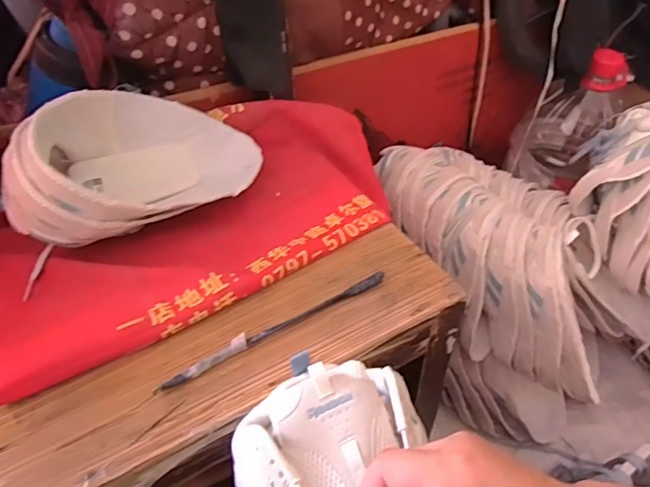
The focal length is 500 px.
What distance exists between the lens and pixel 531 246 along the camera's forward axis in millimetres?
673

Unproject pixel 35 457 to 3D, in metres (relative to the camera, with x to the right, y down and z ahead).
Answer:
(-0.215, 0.159, 0.390)

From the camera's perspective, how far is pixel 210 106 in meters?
0.646

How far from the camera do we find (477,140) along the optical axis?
102.8cm

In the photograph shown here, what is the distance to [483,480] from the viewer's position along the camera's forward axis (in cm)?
27.0

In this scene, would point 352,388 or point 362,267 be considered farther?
point 362,267

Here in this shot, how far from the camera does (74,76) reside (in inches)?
21.40

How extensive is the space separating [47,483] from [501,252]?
1.854 feet

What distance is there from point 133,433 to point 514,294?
0.498 m

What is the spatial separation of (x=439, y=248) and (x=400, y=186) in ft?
0.370

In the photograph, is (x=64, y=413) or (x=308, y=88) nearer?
(x=64, y=413)

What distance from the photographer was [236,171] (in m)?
0.575

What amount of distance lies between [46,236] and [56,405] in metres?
0.158

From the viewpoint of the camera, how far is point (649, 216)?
72.5 cm

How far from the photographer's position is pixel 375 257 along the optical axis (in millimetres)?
530

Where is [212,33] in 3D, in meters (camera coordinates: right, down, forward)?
(-0.132, -0.248, 0.582)

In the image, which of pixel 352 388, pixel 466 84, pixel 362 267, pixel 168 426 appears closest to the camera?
pixel 352 388

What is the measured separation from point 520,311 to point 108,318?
1.675 ft

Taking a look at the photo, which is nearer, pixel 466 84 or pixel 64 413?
pixel 64 413

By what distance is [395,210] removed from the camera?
76.5cm

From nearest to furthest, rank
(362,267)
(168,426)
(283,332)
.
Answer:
(168,426)
(283,332)
(362,267)

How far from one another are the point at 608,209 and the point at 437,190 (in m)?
0.279

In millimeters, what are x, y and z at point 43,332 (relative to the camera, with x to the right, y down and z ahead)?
(-242, 77, 446)
